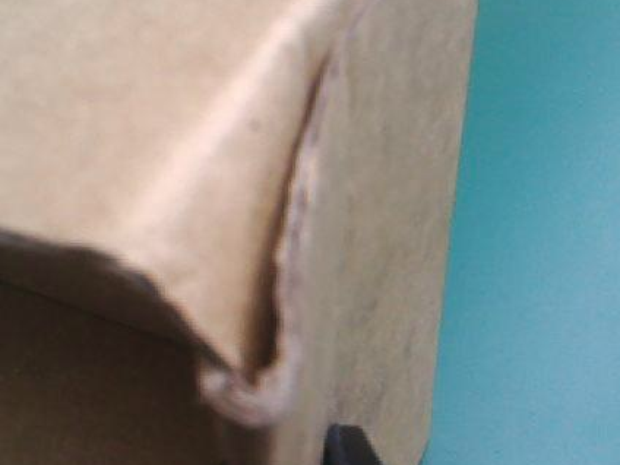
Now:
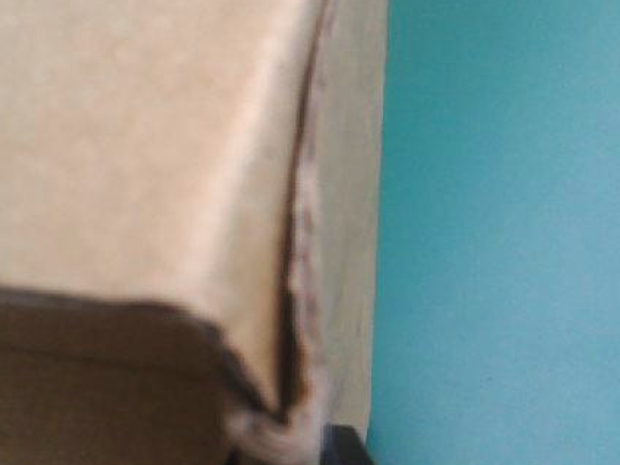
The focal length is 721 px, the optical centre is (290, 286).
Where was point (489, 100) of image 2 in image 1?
[517, 168]
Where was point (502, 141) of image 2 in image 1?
[530, 208]
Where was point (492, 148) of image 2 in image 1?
[519, 214]
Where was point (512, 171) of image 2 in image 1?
[540, 239]
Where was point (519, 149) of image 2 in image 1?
[548, 218]
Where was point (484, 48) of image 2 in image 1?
[514, 120]
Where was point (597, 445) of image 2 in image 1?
out of view
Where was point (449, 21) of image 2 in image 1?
[479, 92]
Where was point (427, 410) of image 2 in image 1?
out of view
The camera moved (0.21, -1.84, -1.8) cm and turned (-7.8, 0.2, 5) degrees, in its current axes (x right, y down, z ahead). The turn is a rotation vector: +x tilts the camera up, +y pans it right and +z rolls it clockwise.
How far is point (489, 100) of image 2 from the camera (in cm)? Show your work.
Match in image 1: (517, 168)
Lens distortion: small
Without the rotation = (517, 168) rotated by (7.8, -0.2, -5) degrees = (506, 44)
Parallax in y = 44 - 100 = -56 px
Pixels from centre = 44 - 286 = -242 px
Depth = (focal length × move down - pixels from centre × move ahead) / parallax = (721 × (-1.84) - (-242) × (-1.8)) / (-56) = (-1326.64 - 435.6) / (-56) = -1762.24 / (-56) = 31.5 cm
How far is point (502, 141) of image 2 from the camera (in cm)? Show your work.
Match in image 1: (530, 208)
Lens distortion: small
Without the rotation = (530, 208) rotated by (7.8, -0.2, -5) degrees = (521, 86)
Parallax in y = 86 - 141 = -55 px
Pixels from centre = 86 - 286 = -200 px
Depth = (focal length × move down - pixels from centre × move ahead) / parallax = (721 × (-1.84) - (-200) × (-1.8)) / (-55) = (-1326.64 - 360) / (-55) = -1686.64 / (-55) = 30.7 cm
